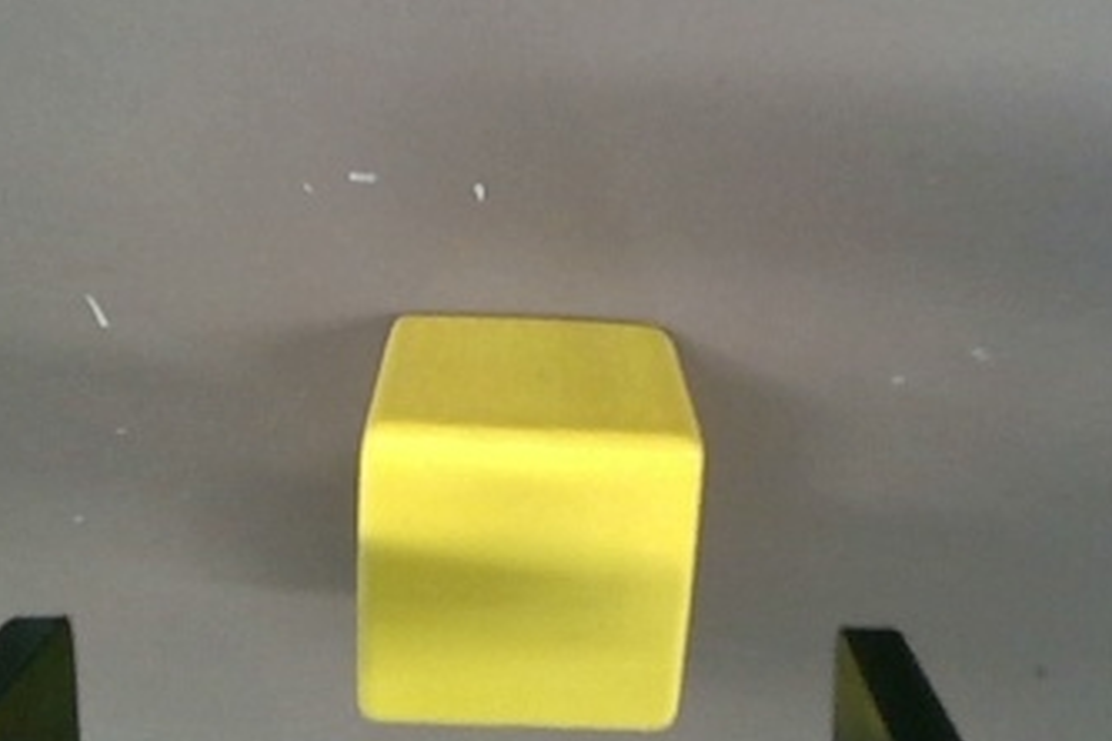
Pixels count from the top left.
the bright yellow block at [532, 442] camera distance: 19.1 centimetres
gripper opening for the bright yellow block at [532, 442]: 4.9 centimetres
